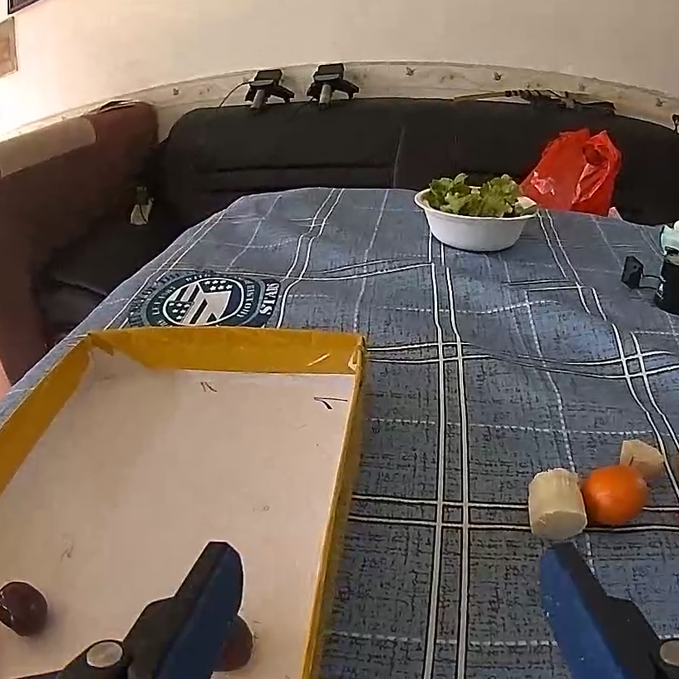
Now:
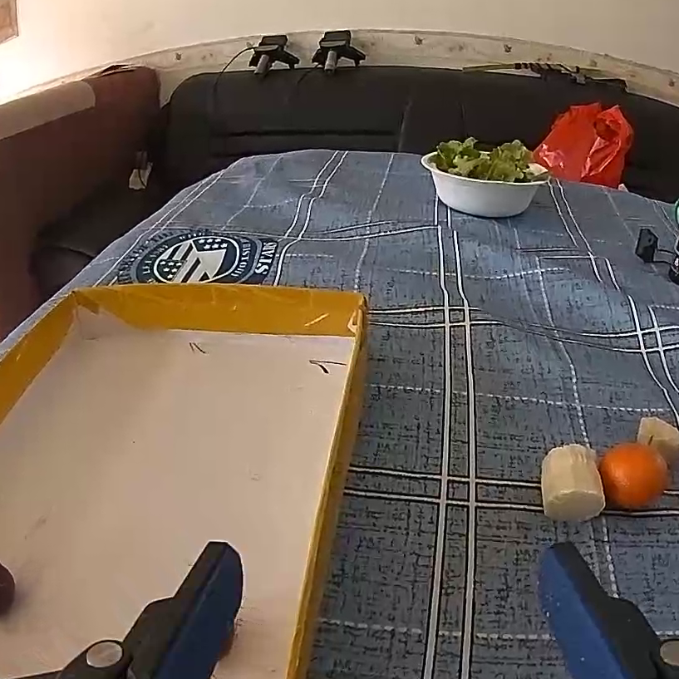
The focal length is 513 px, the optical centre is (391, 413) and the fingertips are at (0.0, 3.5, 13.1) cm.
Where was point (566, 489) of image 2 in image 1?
[551, 509]
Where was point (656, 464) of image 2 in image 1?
[636, 483]
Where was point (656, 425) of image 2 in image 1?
[638, 447]
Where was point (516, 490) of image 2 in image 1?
[506, 512]
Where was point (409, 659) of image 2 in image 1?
[410, 665]
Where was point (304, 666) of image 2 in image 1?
[315, 673]
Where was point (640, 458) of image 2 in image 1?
[622, 478]
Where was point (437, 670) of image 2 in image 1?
[435, 674]
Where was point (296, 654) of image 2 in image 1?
[308, 663]
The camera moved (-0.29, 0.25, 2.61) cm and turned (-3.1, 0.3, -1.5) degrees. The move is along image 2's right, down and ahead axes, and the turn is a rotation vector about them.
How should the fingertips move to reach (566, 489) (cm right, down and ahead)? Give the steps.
Match in image 1: (551, 509)
Lens distortion: too large to triangulate
Depth by eye: about 22.8 cm
Right of the camera: about 8.2 cm
Down from the camera: about 3.5 cm
Offset = (right, down, depth) - fingertips = (8.2, 3.5, 22.8) - (0.0, 3.5, 13.1) = (8.2, 0.0, 9.7) cm
Between the fingers? no
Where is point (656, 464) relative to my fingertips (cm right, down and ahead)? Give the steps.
Match in image 1: (636, 483)
Lens distortion: too large to triangulate
Depth by eye: about 23.4 cm
Right of the camera: about 13.4 cm
Down from the camera: about 2.6 cm
Offset = (right, down, depth) - fingertips = (13.4, 2.6, 23.4) - (0.0, 3.5, 13.1) = (13.4, -0.9, 10.3) cm
Between the fingers? no
